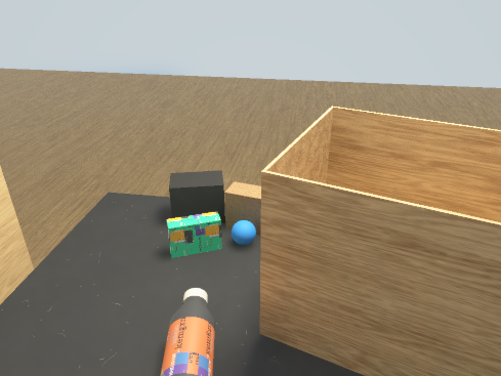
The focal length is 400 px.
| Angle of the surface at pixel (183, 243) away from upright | 0 degrees |
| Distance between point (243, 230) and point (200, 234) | 0.07 meters |
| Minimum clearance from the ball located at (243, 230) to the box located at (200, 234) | 0.02 meters |
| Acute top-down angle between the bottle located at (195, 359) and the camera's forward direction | 2 degrees |
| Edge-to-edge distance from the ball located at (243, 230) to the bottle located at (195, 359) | 0.13 meters |
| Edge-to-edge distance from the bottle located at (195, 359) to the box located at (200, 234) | 0.12 meters |
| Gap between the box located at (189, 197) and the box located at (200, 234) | 0.05 meters |
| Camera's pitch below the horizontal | 29 degrees |
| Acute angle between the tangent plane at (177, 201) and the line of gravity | 0 degrees |
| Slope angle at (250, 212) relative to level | 90 degrees |
